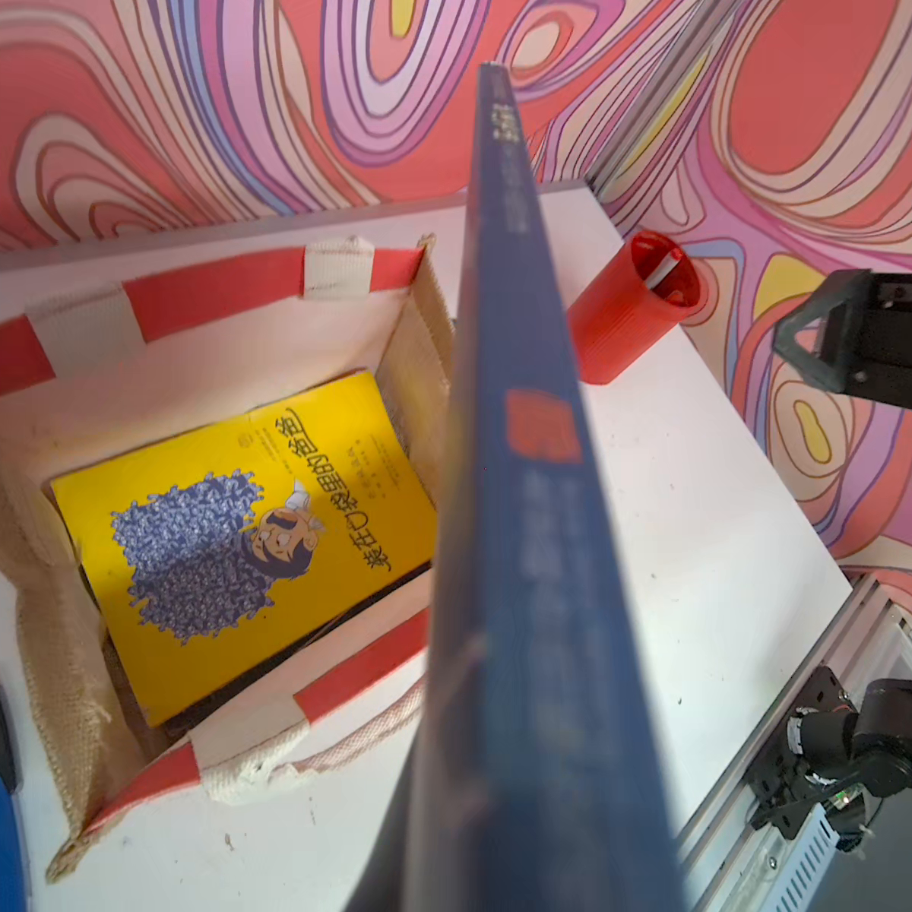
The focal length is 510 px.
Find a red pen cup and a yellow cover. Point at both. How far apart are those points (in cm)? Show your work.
Red pen cup: at (622, 315), depth ≈ 58.2 cm
Yellow cover: at (237, 530), depth ≈ 33.3 cm
Offset across the image ≈ 38.1 cm
Depth offset = 58.2 - 33.3 = 24.9 cm
Distance = √(offset across the image² + depth offset²) = √(38.1² + 24.9²) = 45.5 cm
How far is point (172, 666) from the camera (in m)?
0.29
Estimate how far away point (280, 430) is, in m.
0.36
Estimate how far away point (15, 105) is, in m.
0.39
